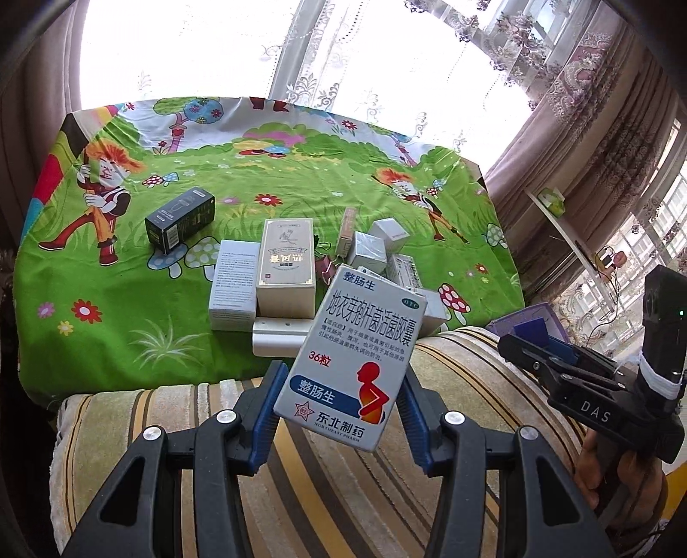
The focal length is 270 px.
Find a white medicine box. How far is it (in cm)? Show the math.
Pixel: (352, 356)
Endpoints: (306, 337), (404, 377)
Span in the image = √((404 - 306)² + (377 - 337)²) = 106 px
True span ≈ 3.9 cm
Depth = focal length × true span / span in the image = 270 × 3.9 / 106 = 9.9 cm
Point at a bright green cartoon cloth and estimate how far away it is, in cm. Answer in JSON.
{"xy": [129, 309], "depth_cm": 20.0}
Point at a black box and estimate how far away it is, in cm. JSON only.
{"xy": [180, 219], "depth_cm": 24.2}
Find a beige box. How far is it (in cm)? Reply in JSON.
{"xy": [286, 268], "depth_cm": 22.7}
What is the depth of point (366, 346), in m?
0.097
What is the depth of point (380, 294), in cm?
10.5
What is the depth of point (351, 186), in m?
0.471
